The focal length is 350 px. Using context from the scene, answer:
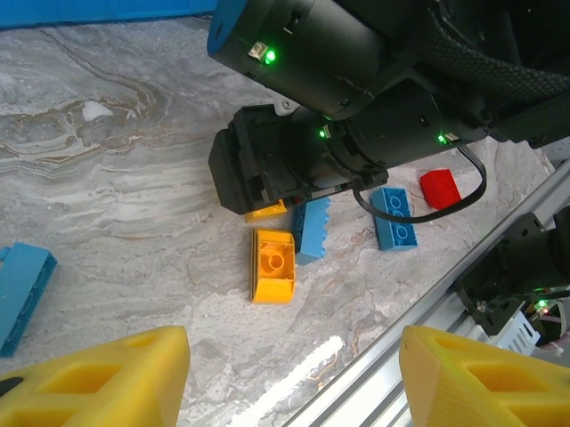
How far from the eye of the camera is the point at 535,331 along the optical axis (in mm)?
414

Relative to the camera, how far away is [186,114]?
318mm

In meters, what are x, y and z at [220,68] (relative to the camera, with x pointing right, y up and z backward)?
(-0.069, 0.146, -0.351)

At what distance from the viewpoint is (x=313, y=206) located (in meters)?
0.30

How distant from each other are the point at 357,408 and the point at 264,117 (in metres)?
0.25

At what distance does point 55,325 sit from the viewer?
226 millimetres

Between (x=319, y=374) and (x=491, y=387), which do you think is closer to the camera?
(x=491, y=387)

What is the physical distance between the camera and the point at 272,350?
0.28m

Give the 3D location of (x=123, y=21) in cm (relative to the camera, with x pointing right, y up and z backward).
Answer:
(-15.4, 17.9, -32.1)

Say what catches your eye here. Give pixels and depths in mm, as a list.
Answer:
- orange brick (273, 265): 286 mm

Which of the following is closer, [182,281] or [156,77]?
[182,281]

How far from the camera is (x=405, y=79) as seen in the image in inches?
5.62

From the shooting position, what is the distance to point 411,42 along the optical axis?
0.388 ft

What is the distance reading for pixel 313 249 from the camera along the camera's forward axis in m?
0.29

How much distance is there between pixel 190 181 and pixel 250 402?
0.18m

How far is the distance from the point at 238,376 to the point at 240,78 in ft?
0.91

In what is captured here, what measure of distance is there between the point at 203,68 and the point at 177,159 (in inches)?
4.22

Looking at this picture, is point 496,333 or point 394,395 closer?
point 394,395
